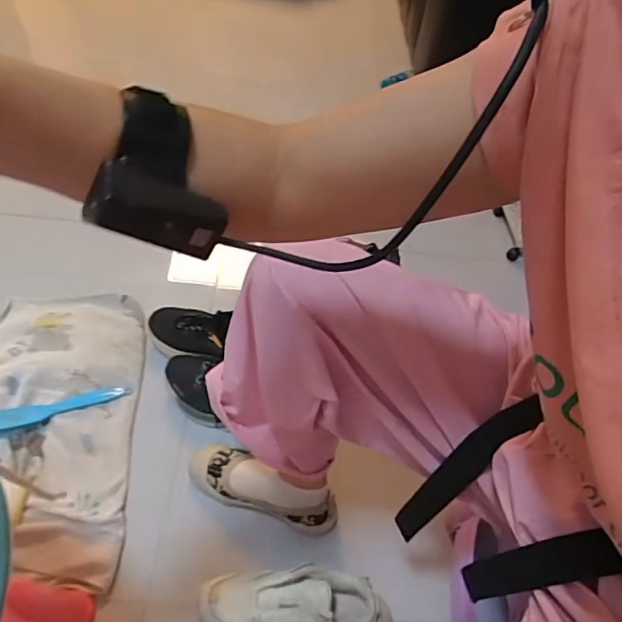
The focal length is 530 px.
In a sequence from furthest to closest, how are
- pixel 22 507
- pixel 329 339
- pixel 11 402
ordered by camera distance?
1. pixel 11 402
2. pixel 22 507
3. pixel 329 339

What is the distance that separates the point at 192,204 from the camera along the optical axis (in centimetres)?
27.6

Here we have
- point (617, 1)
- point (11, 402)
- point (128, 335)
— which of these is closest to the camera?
point (617, 1)

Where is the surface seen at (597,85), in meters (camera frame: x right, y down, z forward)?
(0.117, -0.092, 0.217)

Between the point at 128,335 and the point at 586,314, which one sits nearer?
the point at 586,314

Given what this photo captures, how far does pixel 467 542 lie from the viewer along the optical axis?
74.6 centimetres

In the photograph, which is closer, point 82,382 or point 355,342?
point 355,342

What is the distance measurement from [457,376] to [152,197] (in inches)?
14.47

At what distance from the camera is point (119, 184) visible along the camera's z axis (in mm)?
246

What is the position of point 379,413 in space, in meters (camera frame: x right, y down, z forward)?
(0.071, 0.106, 0.545)

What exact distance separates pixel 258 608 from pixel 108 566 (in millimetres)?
231

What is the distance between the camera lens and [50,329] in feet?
3.26

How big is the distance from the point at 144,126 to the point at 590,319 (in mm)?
237

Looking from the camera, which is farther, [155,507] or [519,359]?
[155,507]

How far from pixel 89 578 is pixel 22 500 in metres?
0.16

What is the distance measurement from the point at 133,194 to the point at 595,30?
0.21 metres

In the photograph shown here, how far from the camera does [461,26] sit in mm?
1537

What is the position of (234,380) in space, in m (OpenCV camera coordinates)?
(-0.093, 0.085, 0.641)

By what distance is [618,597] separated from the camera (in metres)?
0.38

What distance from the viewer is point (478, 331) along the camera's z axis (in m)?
0.54

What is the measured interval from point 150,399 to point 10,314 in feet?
1.20

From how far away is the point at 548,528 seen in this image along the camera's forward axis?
41.4 cm

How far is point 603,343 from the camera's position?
0.24 meters
